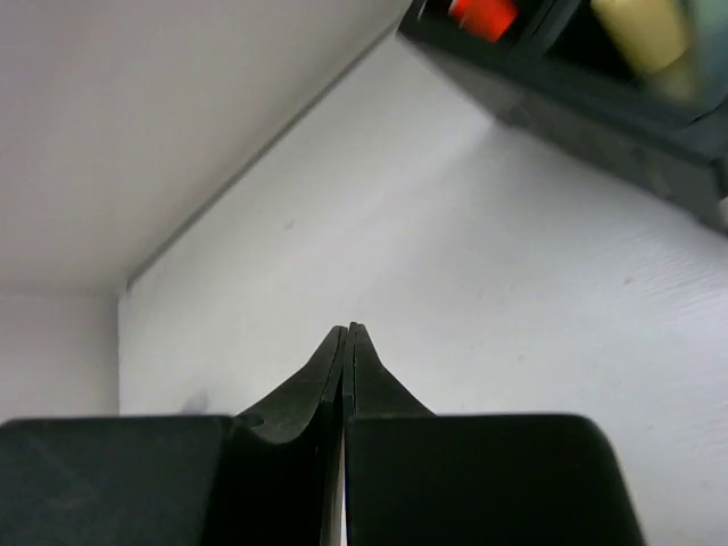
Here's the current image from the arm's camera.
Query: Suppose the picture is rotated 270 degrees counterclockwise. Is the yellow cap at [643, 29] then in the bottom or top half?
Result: bottom
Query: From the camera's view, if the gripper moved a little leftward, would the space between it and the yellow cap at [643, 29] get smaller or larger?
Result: larger
